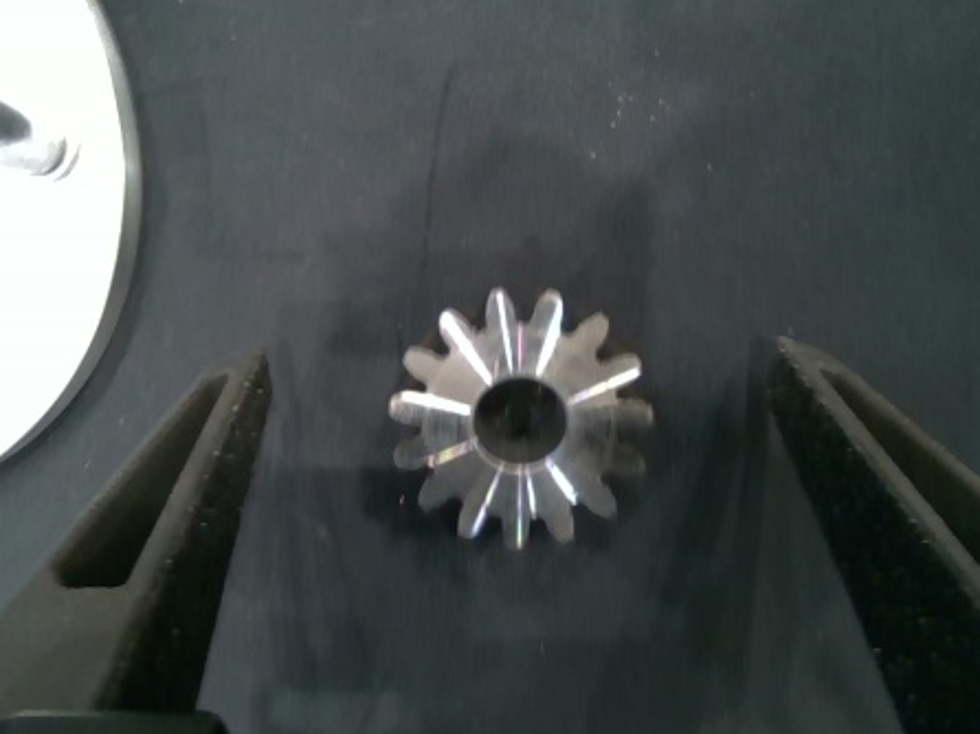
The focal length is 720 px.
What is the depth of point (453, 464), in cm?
12.2
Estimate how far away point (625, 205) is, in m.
0.132
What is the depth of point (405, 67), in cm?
13.0
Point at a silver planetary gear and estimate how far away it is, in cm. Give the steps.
Position in the image: (526, 442)
Edge pixels: (394, 419), (651, 419)
Span in the image = 651 - 394 = 257 px
Actual span ≈ 4.4 cm
Distance = focal length · actual span / span in the image = 720 · 4.4 / 257 = 12.3 cm
